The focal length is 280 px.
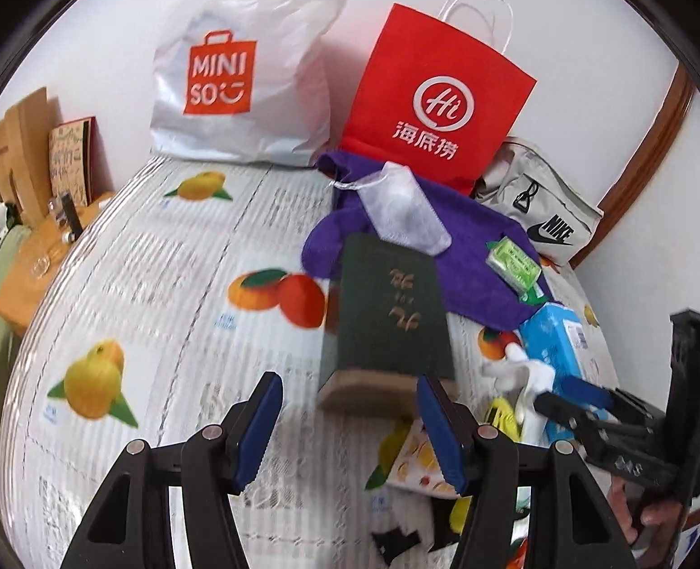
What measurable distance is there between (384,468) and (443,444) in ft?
0.384

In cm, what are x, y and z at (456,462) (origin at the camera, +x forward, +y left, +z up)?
(6.3, -3.1, -5.1)

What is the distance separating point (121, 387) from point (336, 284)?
0.586 feet

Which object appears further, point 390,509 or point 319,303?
point 319,303

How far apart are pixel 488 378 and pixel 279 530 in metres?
0.232

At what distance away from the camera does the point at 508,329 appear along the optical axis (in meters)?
0.284

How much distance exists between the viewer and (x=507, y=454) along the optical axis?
5.8 cm

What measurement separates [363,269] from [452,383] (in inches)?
3.71

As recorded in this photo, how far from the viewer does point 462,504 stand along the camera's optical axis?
13.0 cm

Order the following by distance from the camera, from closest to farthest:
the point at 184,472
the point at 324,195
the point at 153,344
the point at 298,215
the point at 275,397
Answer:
1. the point at 184,472
2. the point at 275,397
3. the point at 153,344
4. the point at 298,215
5. the point at 324,195

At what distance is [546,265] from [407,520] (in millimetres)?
543

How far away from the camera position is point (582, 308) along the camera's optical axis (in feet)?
1.444

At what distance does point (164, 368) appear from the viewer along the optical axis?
0.511 ft

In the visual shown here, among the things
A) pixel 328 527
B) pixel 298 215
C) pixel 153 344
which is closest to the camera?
pixel 328 527

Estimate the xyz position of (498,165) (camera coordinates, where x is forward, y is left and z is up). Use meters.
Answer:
(0.413, -0.264, 0.219)

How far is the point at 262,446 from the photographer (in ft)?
0.260

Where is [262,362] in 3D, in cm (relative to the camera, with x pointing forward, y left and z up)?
(18.6, 6.3, -5.5)

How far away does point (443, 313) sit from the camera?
18.6 cm

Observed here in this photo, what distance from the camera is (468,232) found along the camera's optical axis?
15.66 inches

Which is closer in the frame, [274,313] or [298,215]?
[274,313]

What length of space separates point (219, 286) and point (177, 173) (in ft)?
0.655

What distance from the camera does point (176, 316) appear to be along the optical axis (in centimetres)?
18.3

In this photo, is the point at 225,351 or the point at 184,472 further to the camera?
the point at 225,351
